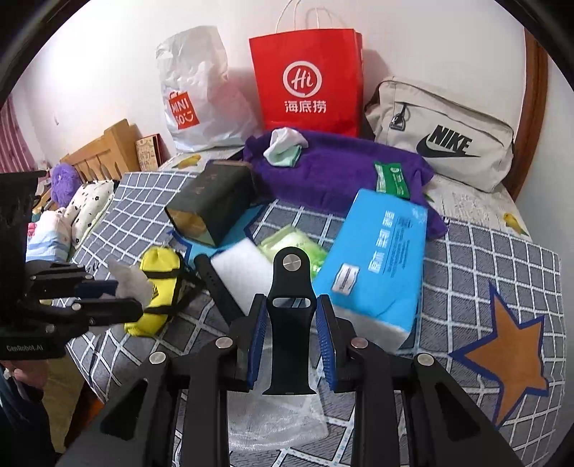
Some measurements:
Give me the depth of the point at (279, 253). Roughly is fine. Say it as you would aloud.
Five inches

Pick the nearer of the point at (254, 112) and the point at (255, 287).
The point at (255, 287)

Tell me how far into the scene the point at (398, 253) sits, measured from the camera. Roughly is fine. Say it as you would aloud.
Seven inches

is the point at (128, 195) closer than 7 inches to the camera
(Y/N)
N

quick q: the point at (391, 348) farther from cam than the point at (393, 142)? (Y/N)
N

If you stretched a string from the point at (255, 287) straight to the point at (393, 142), how long would it be? Roughly is fine. Say it as you would aloud.
Fifteen inches

